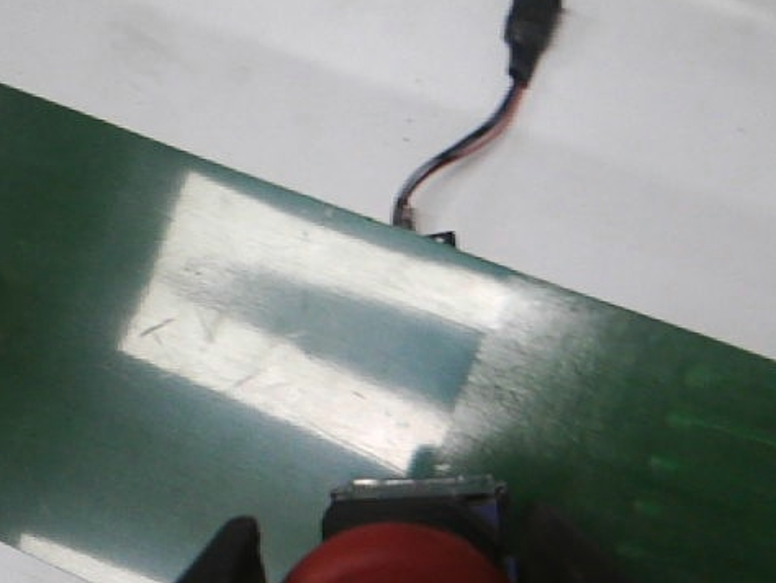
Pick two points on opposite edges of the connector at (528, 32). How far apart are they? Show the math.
Physical span ≈ 1.9 cm
Opposite edges: (507, 26), (549, 39)
Span in pixels = √((549 - 507)² + (39 - 26)²) = 44 px
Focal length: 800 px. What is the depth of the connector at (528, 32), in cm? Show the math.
Distance from the camera = focal length · physical span / span in pixels = 800 · 1.9 / 44 = 34.5 cm
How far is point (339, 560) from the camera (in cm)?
9.9
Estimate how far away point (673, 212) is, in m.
0.329
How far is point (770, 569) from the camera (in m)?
0.241
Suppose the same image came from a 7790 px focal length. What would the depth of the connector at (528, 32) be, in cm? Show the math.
Distance from the camera = focal length · physical span / span in pixels = 7790 · 1.9 / 44 = 336.4 cm
